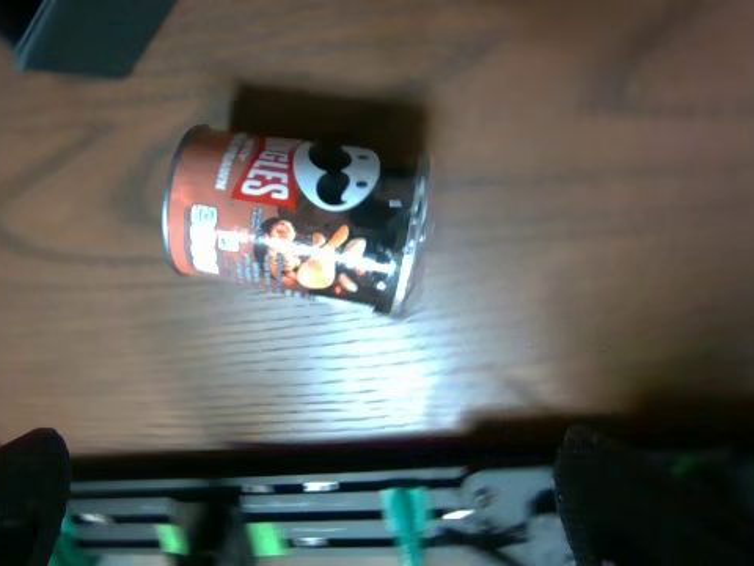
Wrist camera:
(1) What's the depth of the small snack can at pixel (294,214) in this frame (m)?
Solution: about 0.195 meters
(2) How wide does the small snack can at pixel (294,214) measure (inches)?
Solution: about 2.4 inches
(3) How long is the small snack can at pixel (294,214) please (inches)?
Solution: about 4.0 inches
